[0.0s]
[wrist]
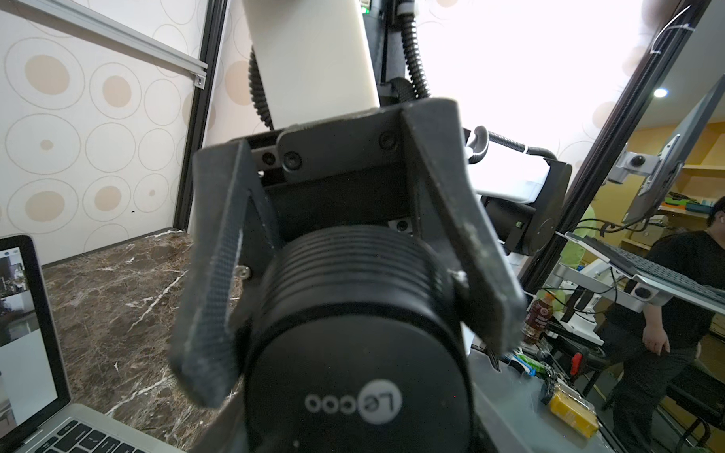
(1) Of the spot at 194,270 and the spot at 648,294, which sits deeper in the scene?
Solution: The spot at 648,294
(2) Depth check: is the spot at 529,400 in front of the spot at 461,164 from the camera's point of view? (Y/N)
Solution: N
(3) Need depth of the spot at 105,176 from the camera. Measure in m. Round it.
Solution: Approx. 0.58 m
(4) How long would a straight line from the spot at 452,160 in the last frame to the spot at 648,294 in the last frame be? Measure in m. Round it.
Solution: Approx. 0.87 m
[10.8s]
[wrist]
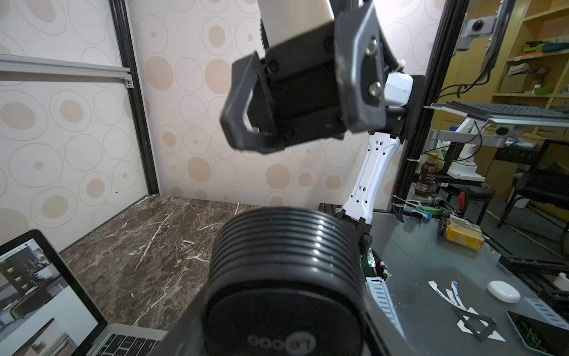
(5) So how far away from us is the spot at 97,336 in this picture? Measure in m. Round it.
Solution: Approx. 0.35 m
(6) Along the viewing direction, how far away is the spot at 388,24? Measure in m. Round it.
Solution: Approx. 0.59 m
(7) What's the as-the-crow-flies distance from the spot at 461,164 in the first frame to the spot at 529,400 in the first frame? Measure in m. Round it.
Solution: Approx. 0.81 m
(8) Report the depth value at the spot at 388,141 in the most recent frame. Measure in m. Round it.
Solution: Approx. 0.45 m
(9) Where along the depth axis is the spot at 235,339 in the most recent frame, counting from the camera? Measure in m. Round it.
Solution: Approx. 0.06 m
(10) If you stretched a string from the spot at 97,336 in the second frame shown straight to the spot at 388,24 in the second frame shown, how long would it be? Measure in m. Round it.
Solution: Approx. 0.97 m
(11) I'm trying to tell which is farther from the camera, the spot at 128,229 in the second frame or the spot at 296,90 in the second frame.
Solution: The spot at 128,229 in the second frame
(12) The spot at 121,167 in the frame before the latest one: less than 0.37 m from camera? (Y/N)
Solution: N
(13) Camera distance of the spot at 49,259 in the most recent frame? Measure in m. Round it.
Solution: Approx. 0.30 m
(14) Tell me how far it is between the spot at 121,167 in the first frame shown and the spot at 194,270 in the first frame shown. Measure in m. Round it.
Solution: Approx. 0.76 m
